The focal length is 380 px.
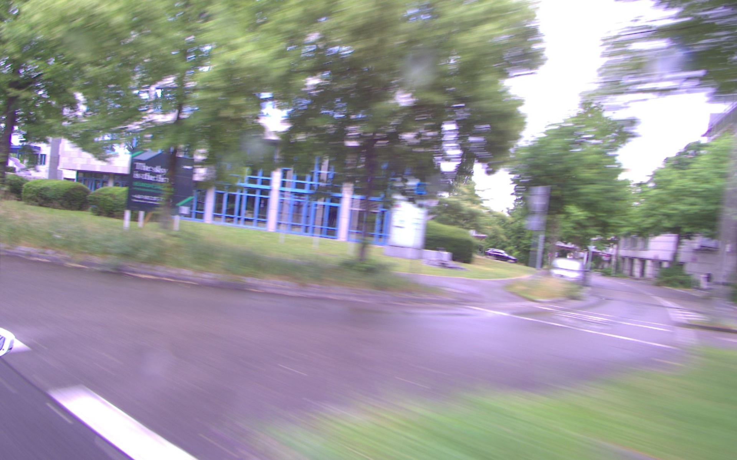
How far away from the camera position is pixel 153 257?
9.54 m

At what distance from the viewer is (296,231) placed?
29451mm

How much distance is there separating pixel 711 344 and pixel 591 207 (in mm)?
8116

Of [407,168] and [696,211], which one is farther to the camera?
[696,211]

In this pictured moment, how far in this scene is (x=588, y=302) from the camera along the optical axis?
611 inches

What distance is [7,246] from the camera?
9.95 meters

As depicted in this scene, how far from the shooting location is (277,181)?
29.6 metres

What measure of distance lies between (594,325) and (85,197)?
32.1 metres

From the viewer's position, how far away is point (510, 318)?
31.7 feet

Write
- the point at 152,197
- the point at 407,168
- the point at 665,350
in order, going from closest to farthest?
the point at 665,350 < the point at 407,168 < the point at 152,197

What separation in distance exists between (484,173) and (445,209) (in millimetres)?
17142

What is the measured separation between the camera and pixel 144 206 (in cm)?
1921

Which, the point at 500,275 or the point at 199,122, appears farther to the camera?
the point at 500,275

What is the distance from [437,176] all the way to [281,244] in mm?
12126

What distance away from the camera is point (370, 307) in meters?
8.73

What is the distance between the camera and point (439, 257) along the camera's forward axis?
2246 centimetres

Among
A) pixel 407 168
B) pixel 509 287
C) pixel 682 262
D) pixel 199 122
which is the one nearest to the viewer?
pixel 199 122

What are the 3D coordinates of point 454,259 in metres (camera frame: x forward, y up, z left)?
(24.09, -1.18, -5.35)

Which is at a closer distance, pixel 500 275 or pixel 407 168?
pixel 407 168

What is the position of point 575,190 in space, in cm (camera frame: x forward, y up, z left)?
(1622, 207, -879)

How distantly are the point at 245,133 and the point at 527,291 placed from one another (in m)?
11.3

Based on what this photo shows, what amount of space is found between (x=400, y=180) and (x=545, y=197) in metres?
6.41

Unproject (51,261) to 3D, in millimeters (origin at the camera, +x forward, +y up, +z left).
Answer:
(9559, -514, 8047)
